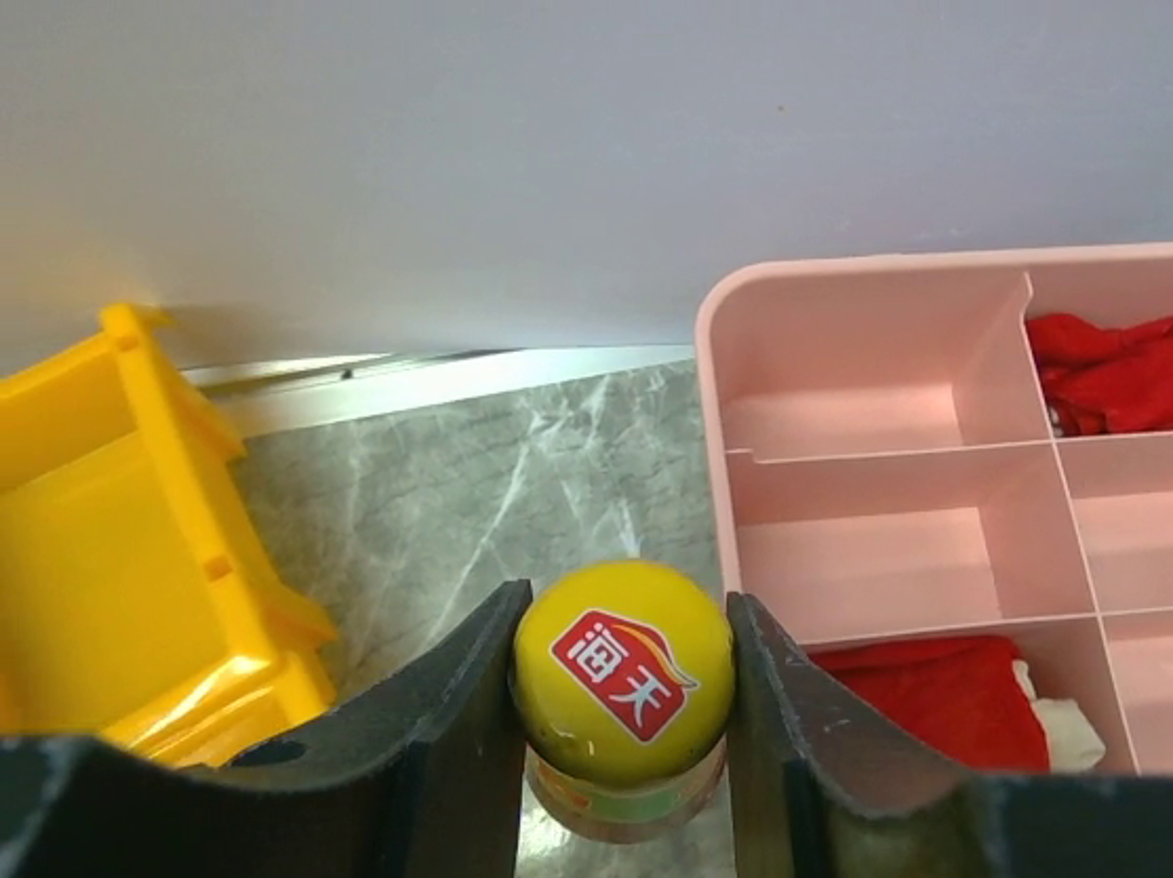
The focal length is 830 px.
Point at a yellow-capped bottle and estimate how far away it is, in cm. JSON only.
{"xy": [624, 672], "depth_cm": 11.4}
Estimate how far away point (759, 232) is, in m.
0.315
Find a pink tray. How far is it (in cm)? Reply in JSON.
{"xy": [900, 495], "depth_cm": 30.5}
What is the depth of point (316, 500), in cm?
32.9
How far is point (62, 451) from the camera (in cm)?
31.9
